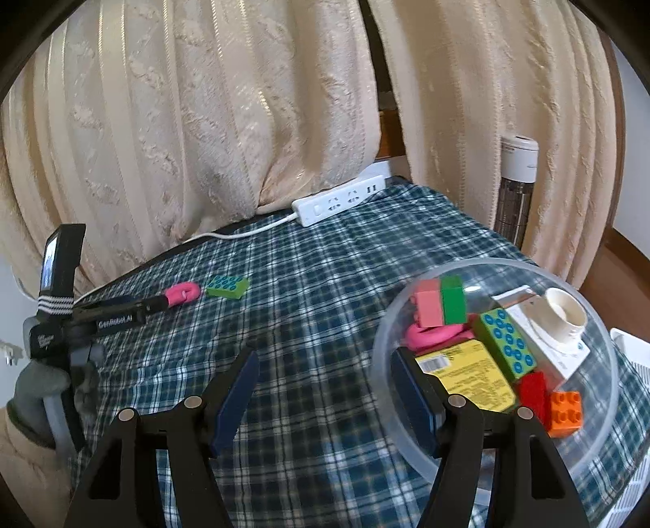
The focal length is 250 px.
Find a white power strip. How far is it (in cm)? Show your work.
Location: (339, 201)
Endpoints: (336, 186), (344, 210)
Size in pixels = √((344 - 336)² + (210 - 186)²) = 25 px
Actual size ≈ 4.6 cm
Distance from the camera = focal length × actual size / size in pixels = 250 × 4.6 / 25 = 46.0 cm
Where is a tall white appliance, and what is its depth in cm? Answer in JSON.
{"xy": [516, 191], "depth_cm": 43.1}
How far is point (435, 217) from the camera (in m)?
0.366
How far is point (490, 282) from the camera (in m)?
0.231
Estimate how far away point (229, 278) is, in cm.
33.2
